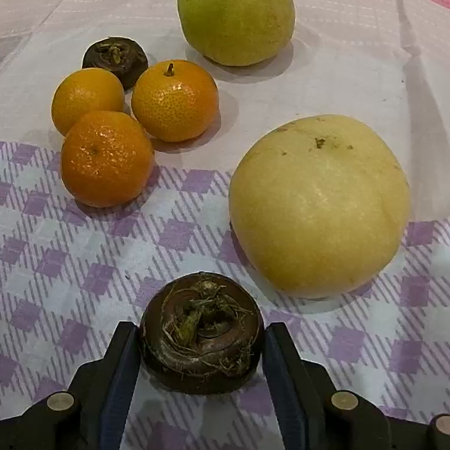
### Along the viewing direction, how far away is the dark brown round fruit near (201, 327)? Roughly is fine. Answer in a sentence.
From the viewpoint of this photo, the dark brown round fruit near (201, 327) is 0.11 m away.

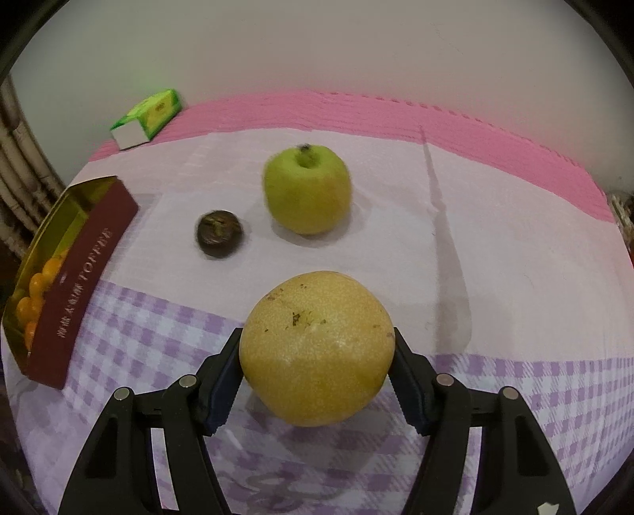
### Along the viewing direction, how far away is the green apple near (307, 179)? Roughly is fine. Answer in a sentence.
From the viewpoint of this photo, the green apple near (307, 179) is 0.14 m away.

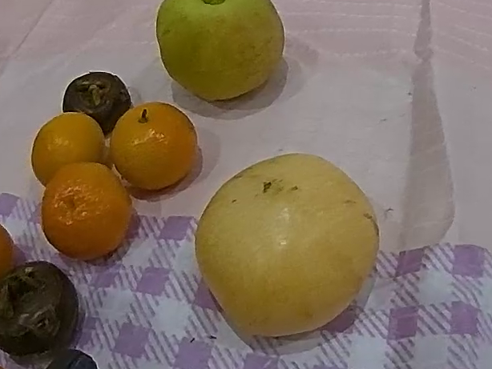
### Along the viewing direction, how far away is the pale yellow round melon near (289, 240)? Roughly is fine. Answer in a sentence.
From the viewpoint of this photo, the pale yellow round melon near (289, 240) is 0.15 m away.

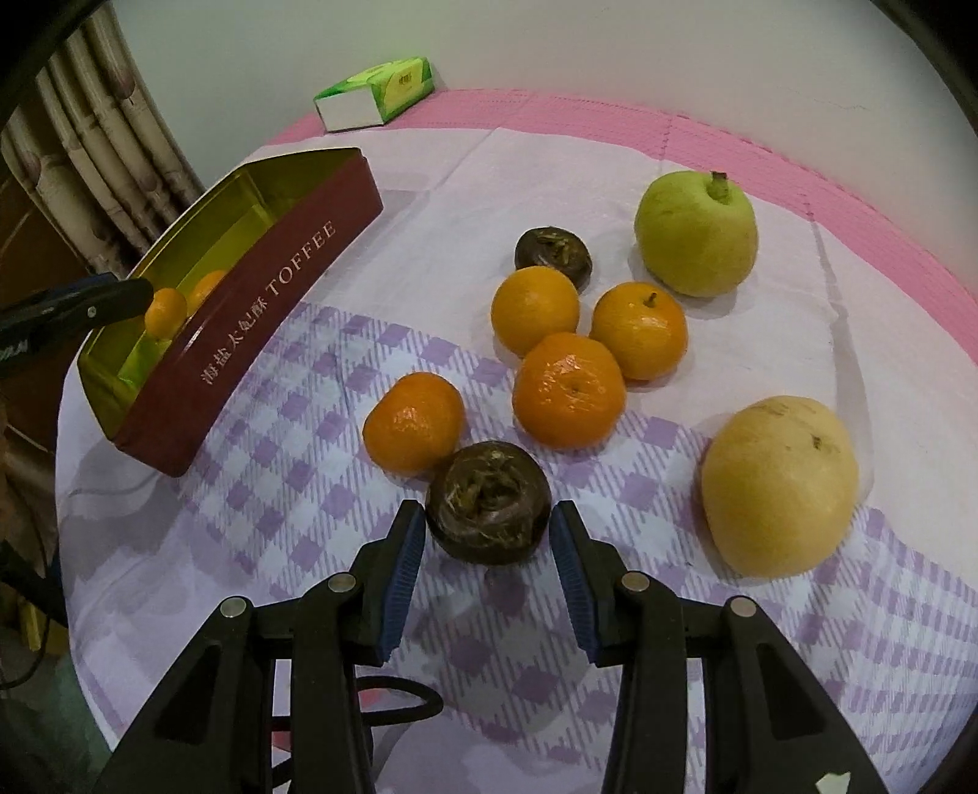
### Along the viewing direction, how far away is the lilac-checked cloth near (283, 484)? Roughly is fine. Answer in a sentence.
From the viewpoint of this photo, the lilac-checked cloth near (283, 484) is 0.15 m away.

